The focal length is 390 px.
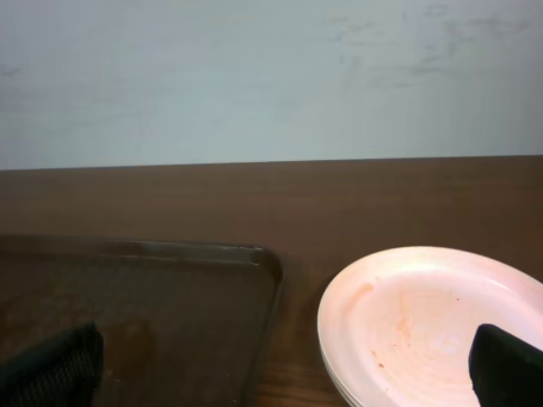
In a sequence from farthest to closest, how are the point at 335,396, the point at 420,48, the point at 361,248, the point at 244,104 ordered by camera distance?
the point at 244,104
the point at 420,48
the point at 361,248
the point at 335,396

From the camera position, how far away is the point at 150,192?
0.582 m

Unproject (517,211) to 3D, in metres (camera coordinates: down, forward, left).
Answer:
(0.010, 0.438, -0.286)

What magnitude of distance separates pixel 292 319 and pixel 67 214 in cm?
38.0

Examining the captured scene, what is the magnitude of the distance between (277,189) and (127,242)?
0.694ft

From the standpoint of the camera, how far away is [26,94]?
65.1cm

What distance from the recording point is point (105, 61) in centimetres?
60.2

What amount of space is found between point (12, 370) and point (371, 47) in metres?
0.555

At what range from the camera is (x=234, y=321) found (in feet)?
1.102

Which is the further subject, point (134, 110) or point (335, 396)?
point (134, 110)

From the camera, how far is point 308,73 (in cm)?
56.1

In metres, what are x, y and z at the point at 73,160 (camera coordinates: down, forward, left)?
(-0.077, 0.700, 0.354)

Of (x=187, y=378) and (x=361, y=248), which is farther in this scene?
(x=361, y=248)

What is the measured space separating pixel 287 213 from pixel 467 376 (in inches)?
10.97

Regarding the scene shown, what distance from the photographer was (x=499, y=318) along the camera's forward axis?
29.4 centimetres

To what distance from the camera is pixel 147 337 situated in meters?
0.330

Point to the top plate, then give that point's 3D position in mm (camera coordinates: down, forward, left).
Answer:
(456, 325), at (94, 293, -143)

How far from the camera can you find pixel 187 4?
0.541 meters
